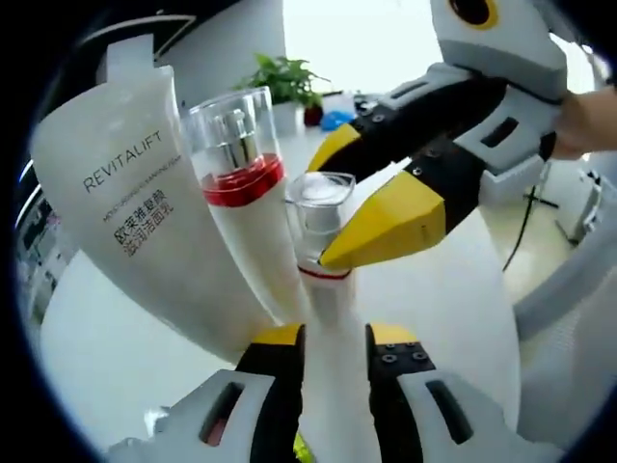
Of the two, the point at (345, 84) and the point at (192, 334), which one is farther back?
the point at (345, 84)
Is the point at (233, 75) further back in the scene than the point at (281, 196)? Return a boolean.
true
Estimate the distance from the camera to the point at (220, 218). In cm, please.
approximately 8.7cm
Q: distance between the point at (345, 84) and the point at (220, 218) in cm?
approximately 220.0cm
